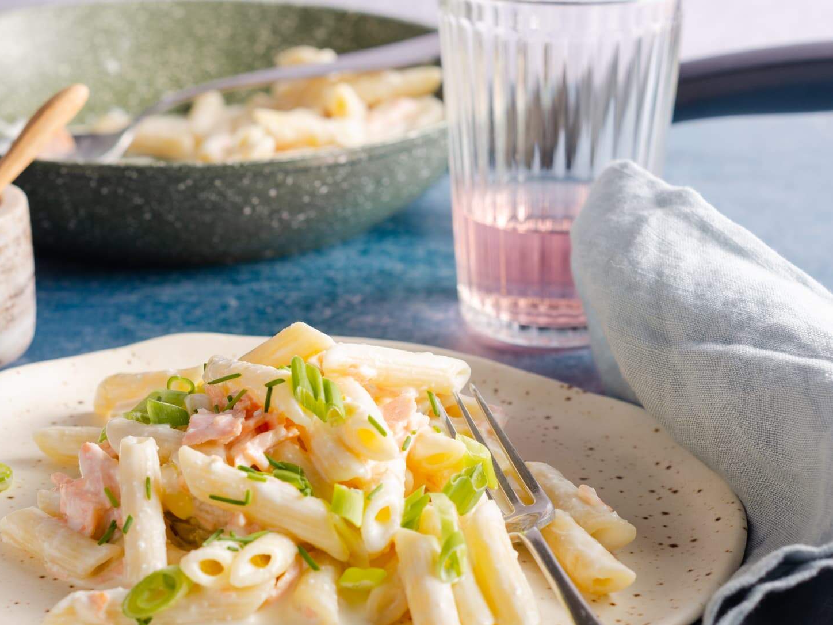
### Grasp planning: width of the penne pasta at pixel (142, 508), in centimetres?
1.1 cm

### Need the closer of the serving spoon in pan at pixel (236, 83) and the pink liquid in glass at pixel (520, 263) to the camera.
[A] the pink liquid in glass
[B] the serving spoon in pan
[A]

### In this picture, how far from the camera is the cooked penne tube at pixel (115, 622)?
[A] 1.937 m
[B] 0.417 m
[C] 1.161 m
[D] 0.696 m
[B]

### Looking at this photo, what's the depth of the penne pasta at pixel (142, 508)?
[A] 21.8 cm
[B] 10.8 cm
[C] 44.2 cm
[C]

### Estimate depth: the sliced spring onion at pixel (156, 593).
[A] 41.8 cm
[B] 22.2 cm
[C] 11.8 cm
[A]

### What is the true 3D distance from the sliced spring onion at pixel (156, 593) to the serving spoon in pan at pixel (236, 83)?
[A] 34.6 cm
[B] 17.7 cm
[A]

